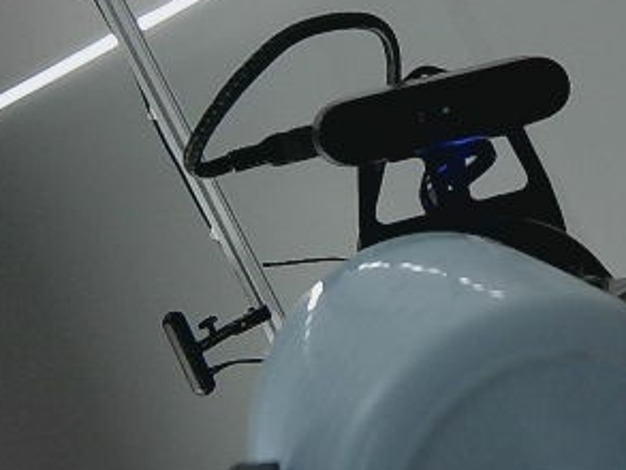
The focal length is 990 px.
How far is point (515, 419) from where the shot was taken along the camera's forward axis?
0.129 m

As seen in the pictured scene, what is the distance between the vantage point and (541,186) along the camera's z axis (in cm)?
33.7

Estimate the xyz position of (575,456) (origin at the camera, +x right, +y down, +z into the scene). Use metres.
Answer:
(0.034, 0.029, 0.130)

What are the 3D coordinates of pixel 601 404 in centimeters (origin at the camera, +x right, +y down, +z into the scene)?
(3.8, 2.2, 12.9)

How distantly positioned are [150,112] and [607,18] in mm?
1388

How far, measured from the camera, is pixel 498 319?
0.131m

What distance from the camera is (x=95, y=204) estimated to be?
2.762m

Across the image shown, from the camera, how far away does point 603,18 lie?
7.838 ft

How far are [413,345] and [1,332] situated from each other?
2.871m

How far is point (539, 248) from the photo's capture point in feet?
1.001

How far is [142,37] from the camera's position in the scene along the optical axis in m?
1.460

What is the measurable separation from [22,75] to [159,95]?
1451mm

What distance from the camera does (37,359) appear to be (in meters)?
2.849

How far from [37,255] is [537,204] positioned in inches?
102.85

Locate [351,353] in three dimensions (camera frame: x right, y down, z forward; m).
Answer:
(0.006, 0.018, 0.153)

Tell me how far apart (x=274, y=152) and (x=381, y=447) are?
23.3 cm

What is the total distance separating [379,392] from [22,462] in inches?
115.18

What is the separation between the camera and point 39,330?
2.839m
